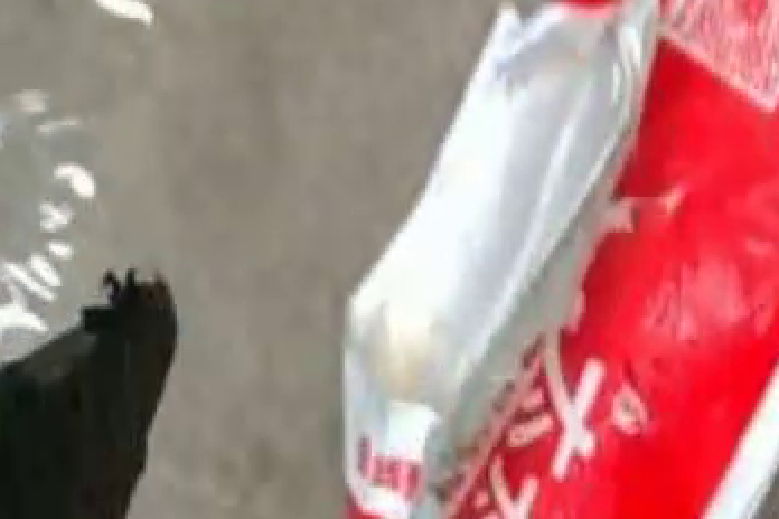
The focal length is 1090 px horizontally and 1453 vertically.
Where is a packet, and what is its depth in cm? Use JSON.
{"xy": [623, 412], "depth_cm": 22.8}
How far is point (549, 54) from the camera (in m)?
0.245
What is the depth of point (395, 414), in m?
0.237
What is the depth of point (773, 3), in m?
0.240
